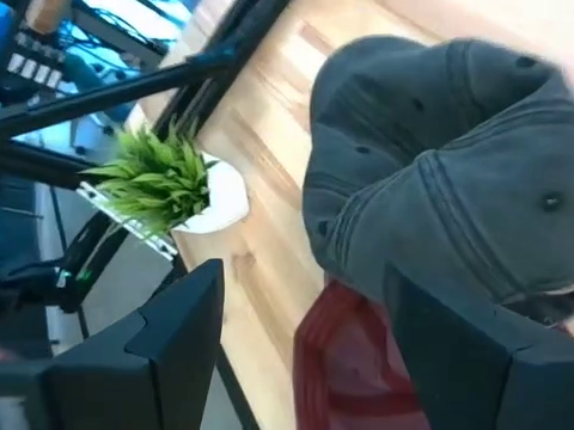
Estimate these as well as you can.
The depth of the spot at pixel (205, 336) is 8.5 centimetres.
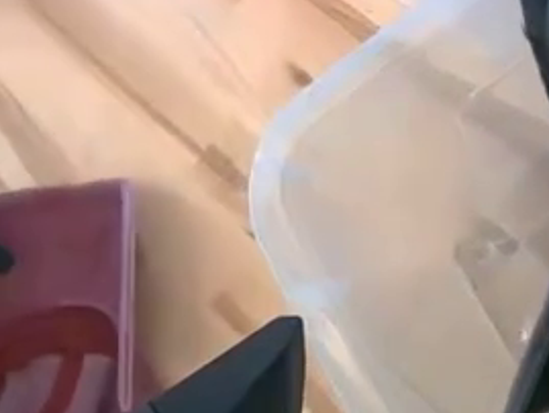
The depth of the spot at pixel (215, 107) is 41.2 centimetres.
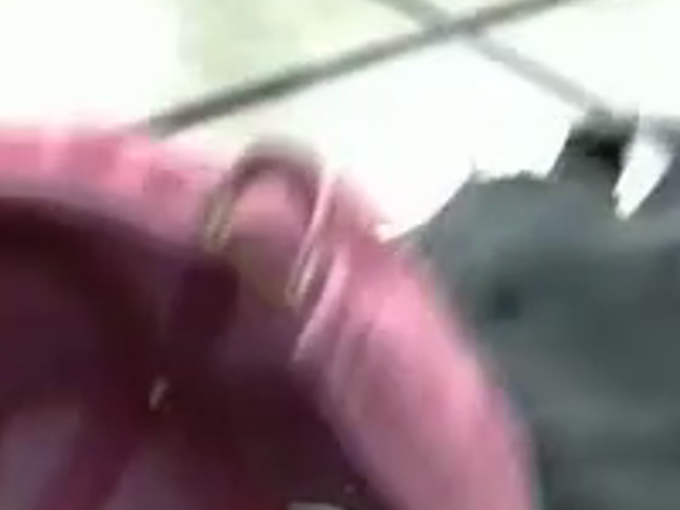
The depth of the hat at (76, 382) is 25.5 centimetres.
